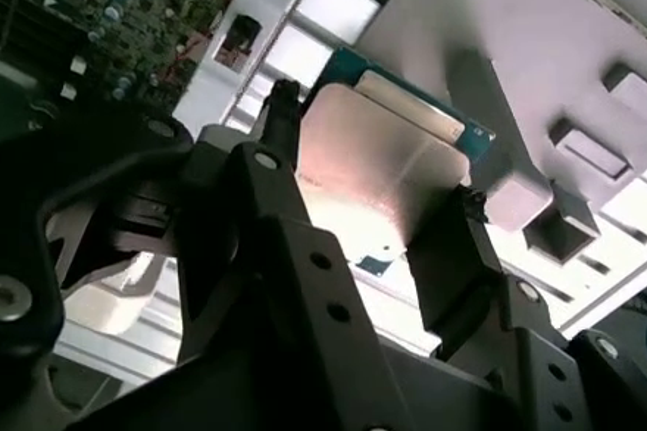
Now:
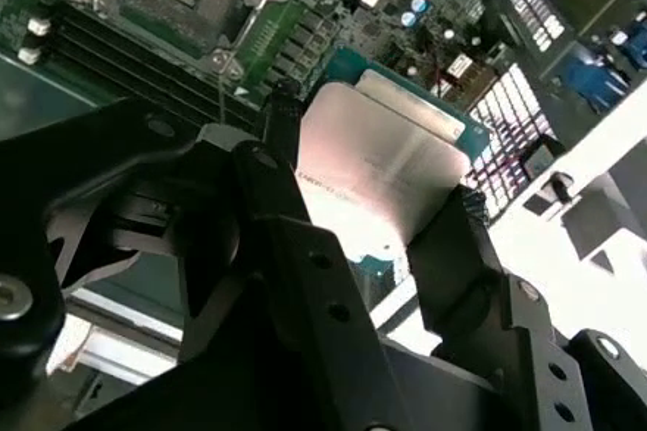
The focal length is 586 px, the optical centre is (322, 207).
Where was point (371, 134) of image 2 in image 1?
moved
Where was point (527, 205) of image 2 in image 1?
[219, 59]
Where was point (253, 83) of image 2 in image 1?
out of view
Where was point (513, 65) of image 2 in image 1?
out of view
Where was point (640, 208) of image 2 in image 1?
hidden
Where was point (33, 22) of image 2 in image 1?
out of view
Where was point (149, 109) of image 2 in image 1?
on the gripper
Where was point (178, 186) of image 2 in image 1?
on the gripper
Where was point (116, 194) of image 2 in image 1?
on the gripper
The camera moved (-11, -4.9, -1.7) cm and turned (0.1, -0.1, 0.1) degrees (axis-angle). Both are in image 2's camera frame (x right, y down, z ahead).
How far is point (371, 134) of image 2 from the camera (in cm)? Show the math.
Same point in image 1: it moved, so can't triangulate
Estimated depth ≈ 13.8 cm
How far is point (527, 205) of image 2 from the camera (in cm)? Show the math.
Same point in image 1: (219, 59)
Lens distortion: small
With the camera's turn undone = (219, 59) rotated by (-0.1, 0.1, -0.1) degrees = (220, 60)
Parallax in x = 220 - 527 = -307 px
Pixels from centre = 220 - 322 = -102 px
Depth = (focal length · move right - pixels from centre · move ahead) / parallax = (586 · (-11) - (-102) · (-1.7)) / (-307) = (-6446 - 173.4) / (-307) = -6619.4 / (-307) = 21.6 cm
